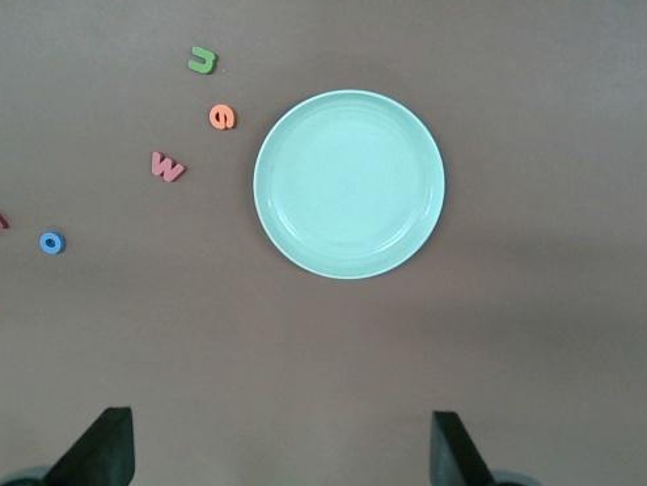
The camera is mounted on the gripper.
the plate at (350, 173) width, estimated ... 0.20 meters.
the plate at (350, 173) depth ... 0.54 meters.
